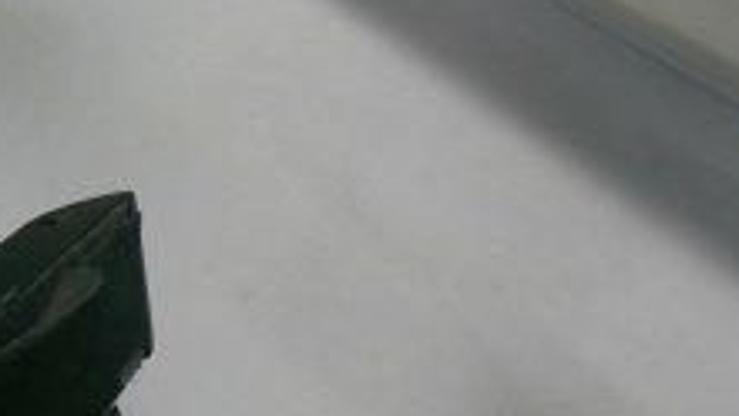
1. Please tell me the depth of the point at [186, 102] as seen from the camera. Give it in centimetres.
About 23 cm.
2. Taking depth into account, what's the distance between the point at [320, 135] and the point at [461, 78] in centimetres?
About 5 cm.
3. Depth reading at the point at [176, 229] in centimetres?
About 20 cm.
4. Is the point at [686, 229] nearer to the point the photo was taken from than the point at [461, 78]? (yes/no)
Yes.
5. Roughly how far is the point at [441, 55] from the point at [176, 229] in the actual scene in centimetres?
About 9 cm.
